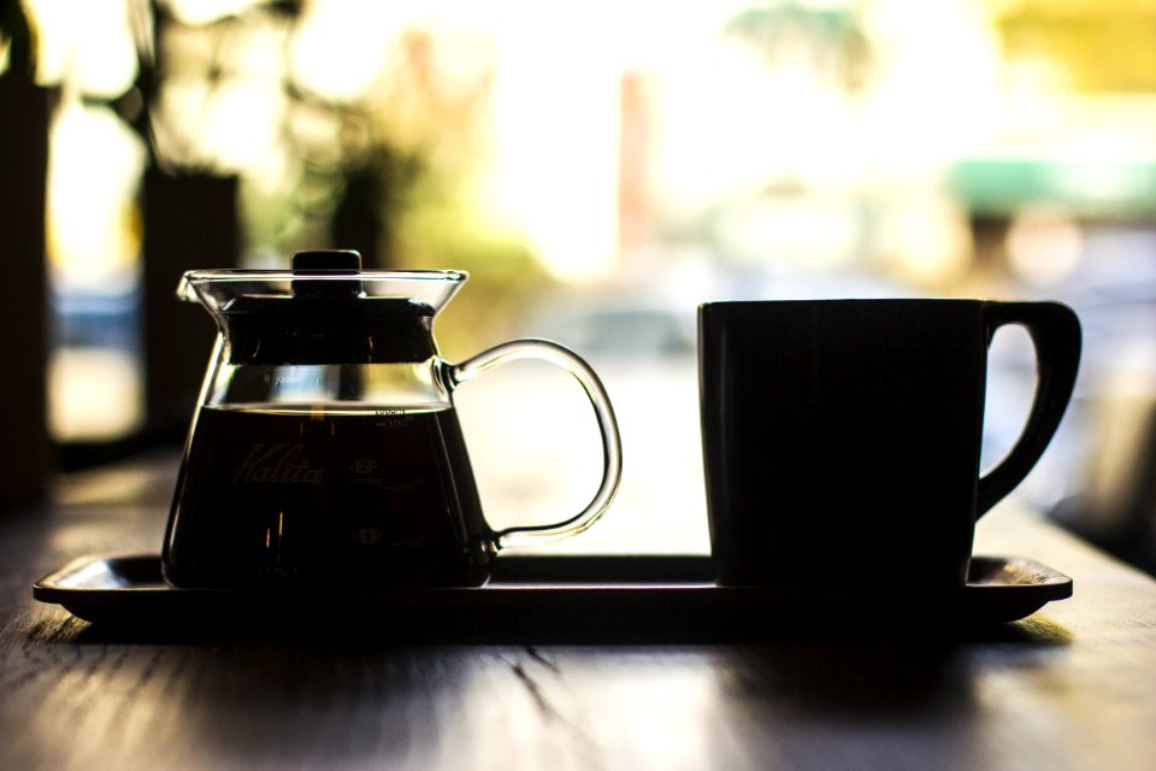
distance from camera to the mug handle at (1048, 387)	594 millimeters.
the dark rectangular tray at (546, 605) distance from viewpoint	567 millimeters.
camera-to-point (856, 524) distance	567 millimeters.
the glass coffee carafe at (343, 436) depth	562 millimeters.
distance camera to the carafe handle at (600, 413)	576 millimeters.
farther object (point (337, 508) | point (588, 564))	Point (588, 564).
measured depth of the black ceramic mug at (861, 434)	566 millimeters.
